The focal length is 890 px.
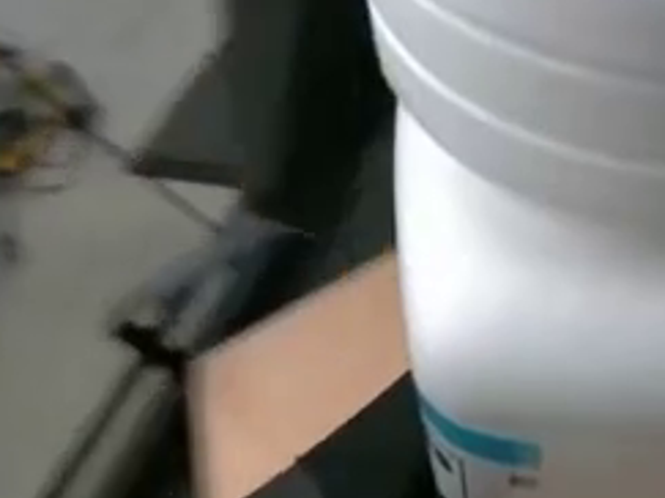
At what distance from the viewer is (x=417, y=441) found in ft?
0.270

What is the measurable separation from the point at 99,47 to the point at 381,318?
2898mm

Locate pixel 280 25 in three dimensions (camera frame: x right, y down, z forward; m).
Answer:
(-0.004, -0.019, 0.077)

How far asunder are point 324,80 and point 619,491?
4.3 cm

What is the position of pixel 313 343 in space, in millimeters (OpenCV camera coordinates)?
(-4, 26, 253)

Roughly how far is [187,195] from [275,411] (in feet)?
6.707

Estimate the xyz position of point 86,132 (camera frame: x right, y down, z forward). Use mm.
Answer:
(-675, -330, 2722)

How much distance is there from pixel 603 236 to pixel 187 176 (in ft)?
7.498

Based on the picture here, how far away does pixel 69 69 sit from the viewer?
299.3cm

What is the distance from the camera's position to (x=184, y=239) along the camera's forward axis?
2.152 meters

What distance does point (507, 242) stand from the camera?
5.2 centimetres

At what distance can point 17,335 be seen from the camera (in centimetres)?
228.0

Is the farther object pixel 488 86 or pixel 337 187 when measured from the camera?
pixel 337 187

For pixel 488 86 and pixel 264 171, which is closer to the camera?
pixel 488 86

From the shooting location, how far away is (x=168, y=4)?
2.937 meters

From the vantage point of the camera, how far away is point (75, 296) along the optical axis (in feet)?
7.370

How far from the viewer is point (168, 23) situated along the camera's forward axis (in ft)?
9.346

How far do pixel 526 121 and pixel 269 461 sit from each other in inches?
7.96

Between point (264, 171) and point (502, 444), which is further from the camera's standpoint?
point (264, 171)

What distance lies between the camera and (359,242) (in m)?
0.489
